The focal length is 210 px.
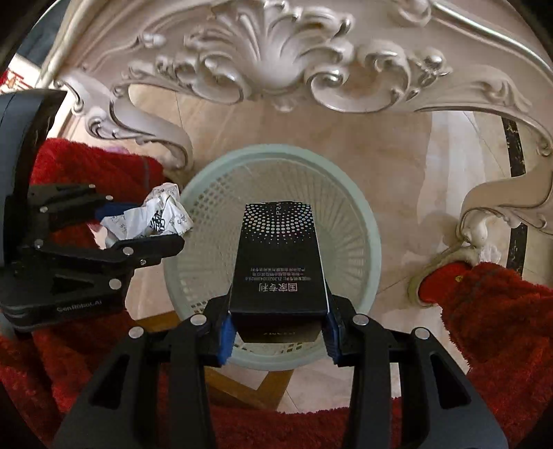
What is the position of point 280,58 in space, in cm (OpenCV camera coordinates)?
(0.0, -11.8, 11.5)

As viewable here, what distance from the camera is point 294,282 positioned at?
93 mm

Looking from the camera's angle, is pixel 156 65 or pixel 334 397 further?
pixel 334 397

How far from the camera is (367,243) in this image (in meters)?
0.19

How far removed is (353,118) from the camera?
1.463 ft

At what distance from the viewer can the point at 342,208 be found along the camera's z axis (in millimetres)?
220

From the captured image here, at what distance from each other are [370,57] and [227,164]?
0.632 feet

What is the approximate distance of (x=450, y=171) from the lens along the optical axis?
0.37m

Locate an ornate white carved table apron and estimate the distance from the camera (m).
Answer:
(262, 69), 0.127 m

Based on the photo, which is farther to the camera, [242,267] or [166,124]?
[166,124]

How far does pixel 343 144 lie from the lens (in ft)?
1.46

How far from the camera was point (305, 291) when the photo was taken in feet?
0.29

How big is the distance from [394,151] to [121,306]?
522mm

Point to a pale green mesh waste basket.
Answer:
(376, 249)

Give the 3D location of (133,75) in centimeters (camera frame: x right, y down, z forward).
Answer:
(-18.4, -18.9, 16.5)

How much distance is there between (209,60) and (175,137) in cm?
33.9

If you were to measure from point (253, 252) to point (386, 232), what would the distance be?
372mm

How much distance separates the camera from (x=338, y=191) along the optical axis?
21.1cm
